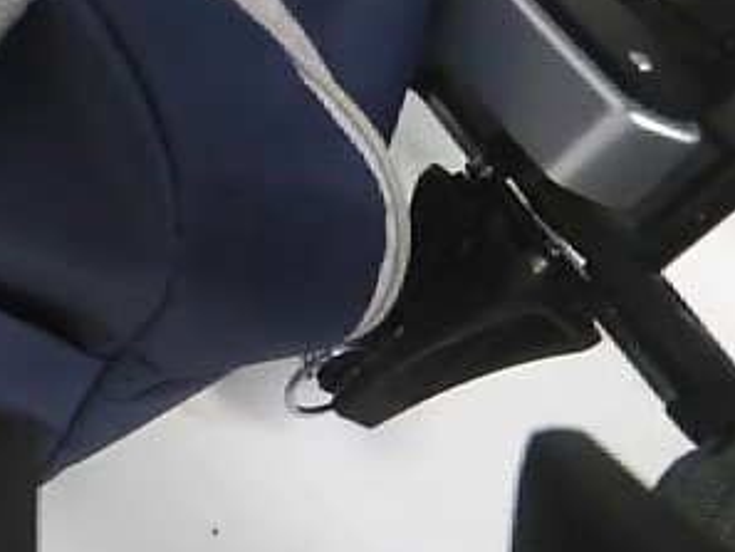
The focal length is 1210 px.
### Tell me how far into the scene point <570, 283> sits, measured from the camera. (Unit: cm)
26.9cm

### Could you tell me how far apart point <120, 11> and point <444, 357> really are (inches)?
5.1in

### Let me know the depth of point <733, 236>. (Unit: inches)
18.4in

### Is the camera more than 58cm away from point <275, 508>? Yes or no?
no

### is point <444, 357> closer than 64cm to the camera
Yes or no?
yes

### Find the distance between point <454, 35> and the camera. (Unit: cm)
26.4cm

